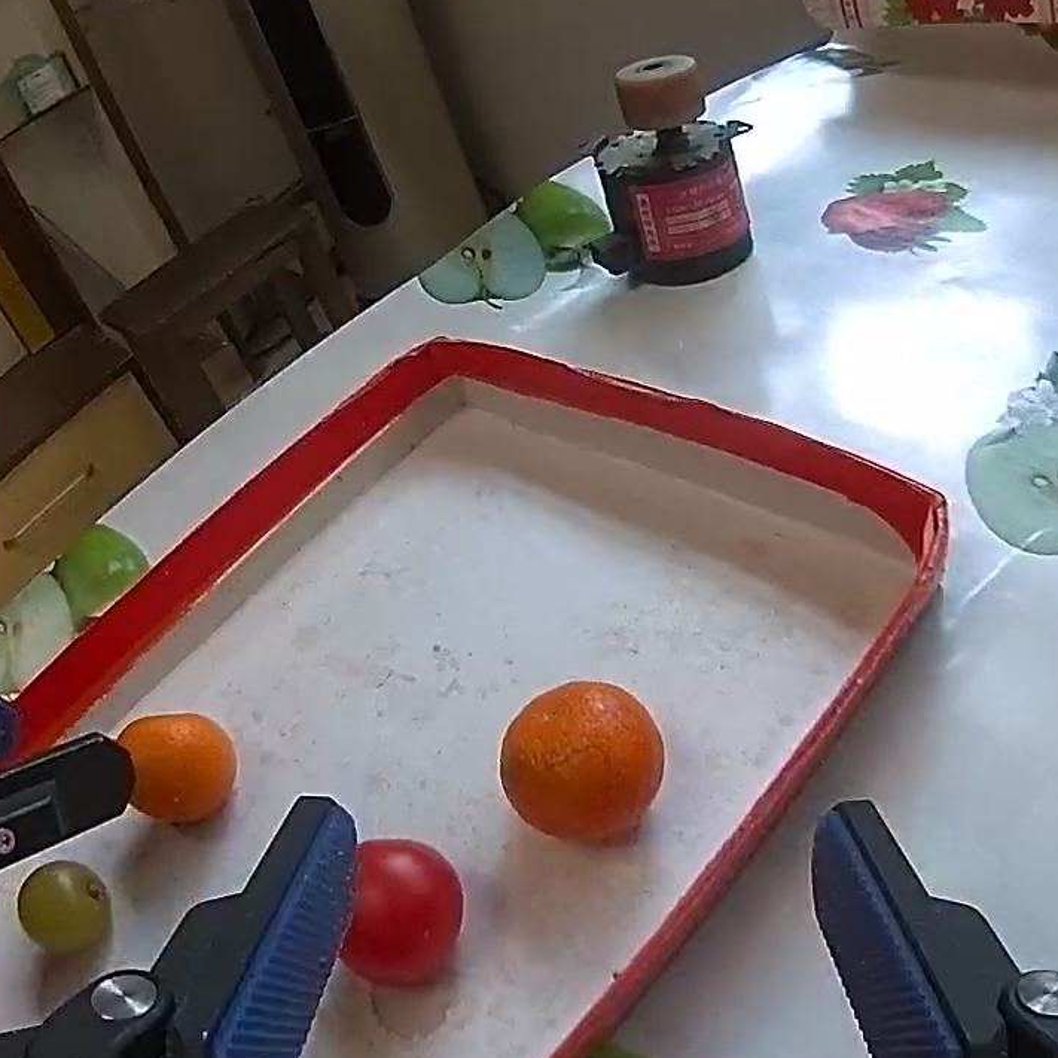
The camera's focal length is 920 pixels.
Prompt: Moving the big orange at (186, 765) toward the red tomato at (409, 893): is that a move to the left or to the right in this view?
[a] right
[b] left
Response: a

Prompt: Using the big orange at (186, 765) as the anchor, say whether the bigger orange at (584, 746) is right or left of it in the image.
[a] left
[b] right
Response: b

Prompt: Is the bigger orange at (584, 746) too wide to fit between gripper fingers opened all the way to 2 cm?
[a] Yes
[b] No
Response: a

